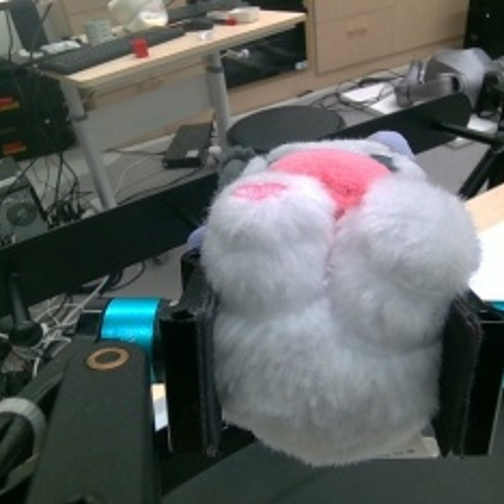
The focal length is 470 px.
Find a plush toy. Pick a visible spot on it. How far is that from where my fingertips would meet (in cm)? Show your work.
Where the fingertips would meet: pixel (309, 288), depth ~ 11.4 cm
Plush toy: pixel (330, 300), depth ~ 7.4 cm
Ahead = object depth - fingertip depth = 7.4 - 11.4 = -4.0 cm
Right of the fingertips ~ 0.0 cm
Down from the fingertips ~ -0.1 cm
Total distance = sqrt(ahead**2 + right**2 + down**2) = sqrt((-4.0)**2 + 0.0**2 + (-0.1)**2) = 4.0 cm
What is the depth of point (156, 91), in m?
1.699
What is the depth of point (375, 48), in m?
2.816
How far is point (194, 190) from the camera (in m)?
0.185
